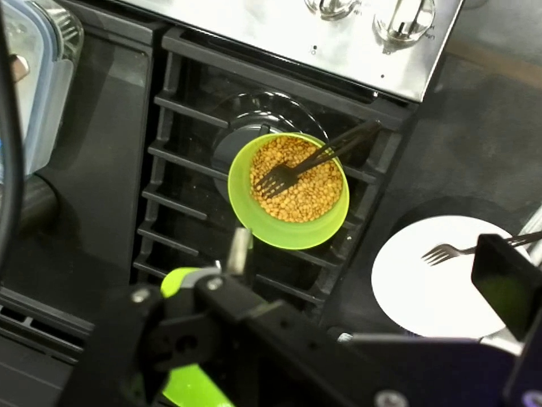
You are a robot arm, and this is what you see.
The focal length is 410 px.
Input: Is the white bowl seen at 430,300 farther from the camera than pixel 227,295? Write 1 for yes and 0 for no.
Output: 1
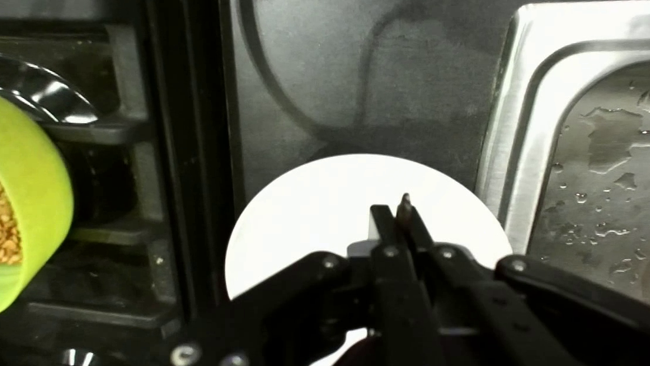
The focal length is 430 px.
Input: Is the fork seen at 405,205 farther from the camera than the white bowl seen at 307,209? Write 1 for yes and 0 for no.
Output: 0
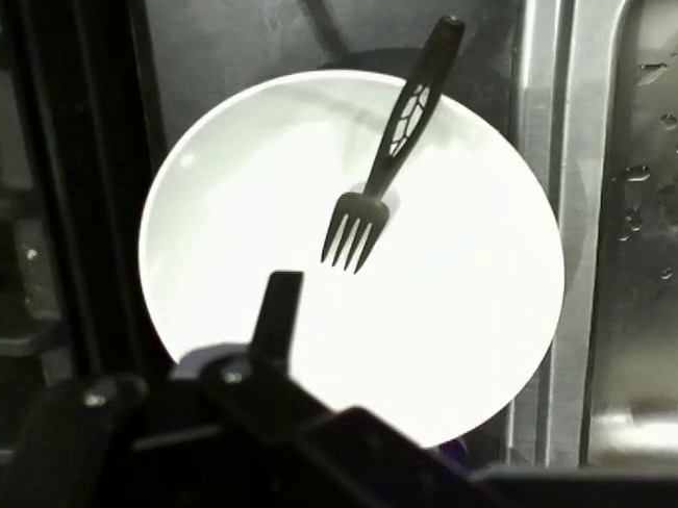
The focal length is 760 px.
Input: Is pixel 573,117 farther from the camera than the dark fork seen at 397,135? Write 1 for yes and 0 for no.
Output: 1
